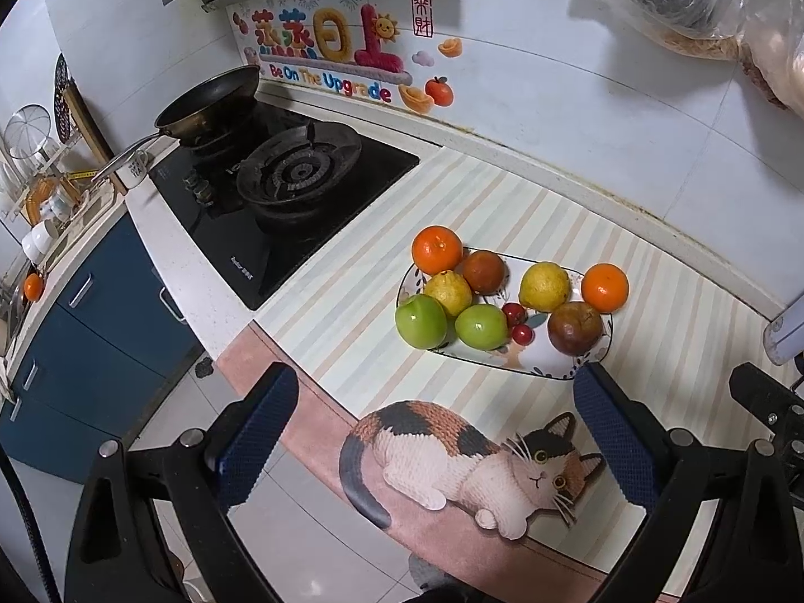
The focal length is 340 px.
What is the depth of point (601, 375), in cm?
9.8
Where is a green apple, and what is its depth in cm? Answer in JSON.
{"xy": [420, 320], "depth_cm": 35.5}
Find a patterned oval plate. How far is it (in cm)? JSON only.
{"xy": [542, 360], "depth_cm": 38.9}
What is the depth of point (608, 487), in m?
0.30
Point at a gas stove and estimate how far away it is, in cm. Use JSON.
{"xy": [262, 191], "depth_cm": 56.6}
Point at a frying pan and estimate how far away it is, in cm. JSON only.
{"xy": [225, 98], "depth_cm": 59.1}
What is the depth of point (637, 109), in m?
0.37
